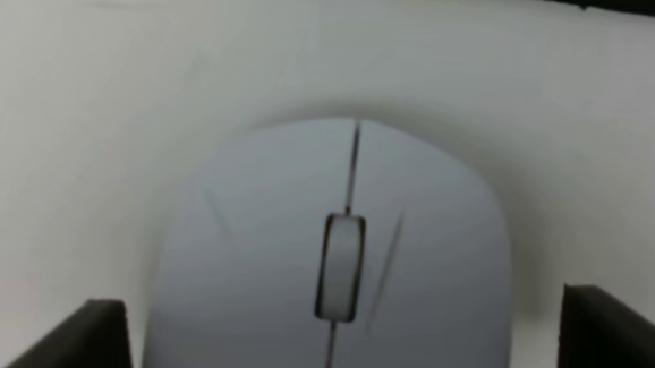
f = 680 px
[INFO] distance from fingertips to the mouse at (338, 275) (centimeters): 1.3
